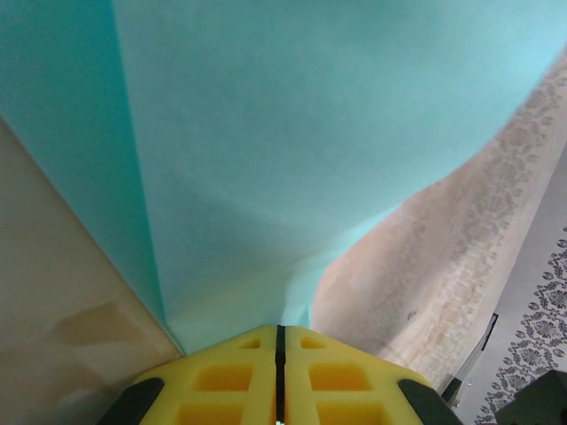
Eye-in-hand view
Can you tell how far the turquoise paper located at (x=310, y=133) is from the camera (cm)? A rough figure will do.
8

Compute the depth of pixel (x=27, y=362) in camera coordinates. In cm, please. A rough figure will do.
5

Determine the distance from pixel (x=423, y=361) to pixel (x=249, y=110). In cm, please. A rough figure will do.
27

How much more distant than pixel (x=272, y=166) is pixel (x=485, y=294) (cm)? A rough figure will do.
33

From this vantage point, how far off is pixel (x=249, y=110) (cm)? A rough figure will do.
7

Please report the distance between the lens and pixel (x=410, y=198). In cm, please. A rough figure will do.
13

